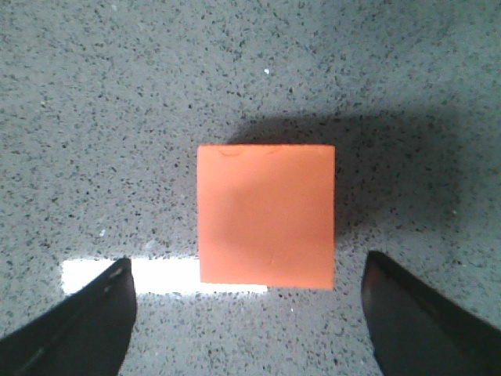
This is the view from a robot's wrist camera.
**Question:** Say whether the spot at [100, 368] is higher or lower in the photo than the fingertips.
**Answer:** The spot at [100, 368] is lower in the photo.

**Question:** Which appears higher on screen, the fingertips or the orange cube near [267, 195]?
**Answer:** The orange cube near [267, 195] is higher in the image.

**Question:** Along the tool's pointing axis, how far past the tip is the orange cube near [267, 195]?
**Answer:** That'd be 2.2 in.

